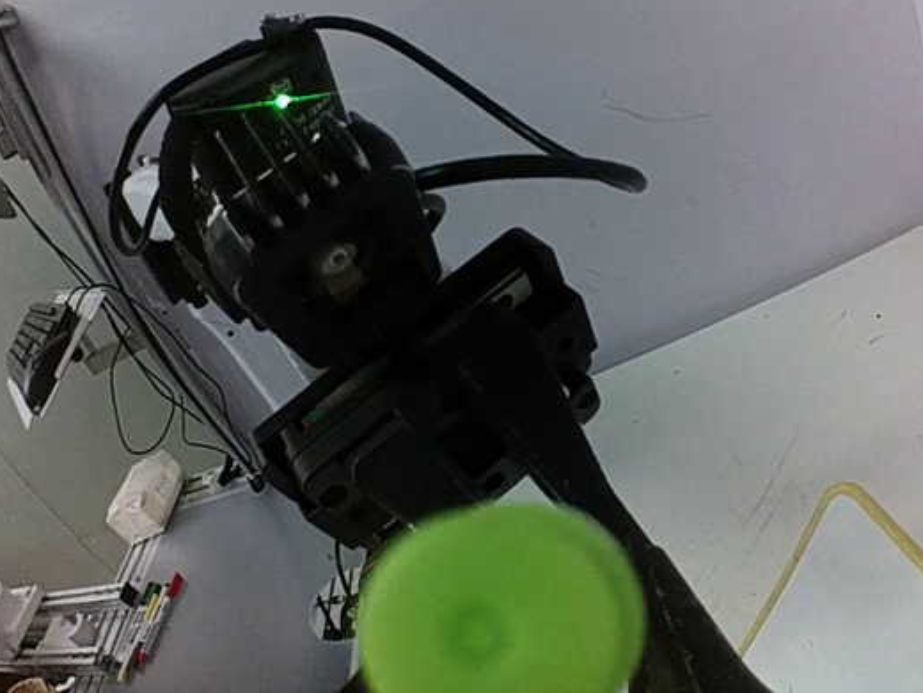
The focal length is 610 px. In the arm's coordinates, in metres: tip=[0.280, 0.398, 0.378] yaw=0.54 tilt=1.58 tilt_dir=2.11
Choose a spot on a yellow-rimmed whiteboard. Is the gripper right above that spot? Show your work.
Yellow-rimmed whiteboard: at (863, 617)
Where the gripper would land: below the image
Gap right in the image: about 0.086 m
Gap up in the image: about 0.078 m
Image right, in the arm's axes = (cos(yaw), sin(yaw)) = (cos(0.54), sin(0.54)) = (0.858, 0.514)
Image up, in the arm's axes = (-sin(yaw), cos(yaw)) = (-0.514, 0.858)
Move = gap right * image right + gap up * image up = 0.086 * (0.858, 0.514) + 0.078 * (-0.514, 0.858) = (0.034, 0.111) m
New position = tip + move = (0.280, 0.398) + (0.034, 0.111) = (0.314, 0.509) m
Distance to move = sqrt(0.034^2 + 0.111^2) = 0.116 m
Lined up (within 0.02 m)? 0.116 >= 0.02, so no
